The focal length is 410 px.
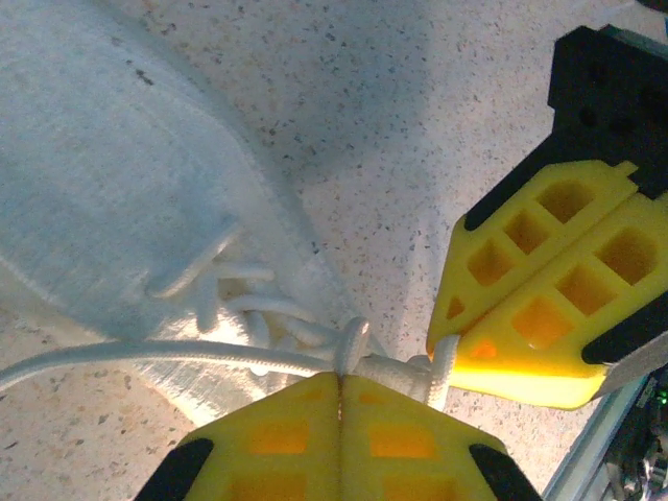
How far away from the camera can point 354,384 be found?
0.083 meters

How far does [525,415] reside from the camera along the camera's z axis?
291 millimetres

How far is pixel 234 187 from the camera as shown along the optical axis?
0.130 m

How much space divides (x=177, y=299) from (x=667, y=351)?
0.121 m

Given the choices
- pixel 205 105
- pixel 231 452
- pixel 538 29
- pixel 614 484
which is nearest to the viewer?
pixel 231 452

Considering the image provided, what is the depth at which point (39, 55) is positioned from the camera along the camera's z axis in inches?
4.13

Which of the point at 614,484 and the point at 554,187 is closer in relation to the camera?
the point at 554,187

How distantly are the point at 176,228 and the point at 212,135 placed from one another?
0.032 meters

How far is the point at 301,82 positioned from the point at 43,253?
5.00 inches

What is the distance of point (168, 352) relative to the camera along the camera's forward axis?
103mm

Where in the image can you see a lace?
(360,346)

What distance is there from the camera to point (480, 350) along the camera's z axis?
9.9 centimetres

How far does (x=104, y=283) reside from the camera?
101 millimetres

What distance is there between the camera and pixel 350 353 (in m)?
0.097

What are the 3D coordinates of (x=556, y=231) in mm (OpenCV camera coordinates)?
(53, -4, 97)

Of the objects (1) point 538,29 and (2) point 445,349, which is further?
(1) point 538,29

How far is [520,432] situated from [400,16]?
0.284 meters

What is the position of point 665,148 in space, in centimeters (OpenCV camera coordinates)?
(7.6, -2.3, 9.2)
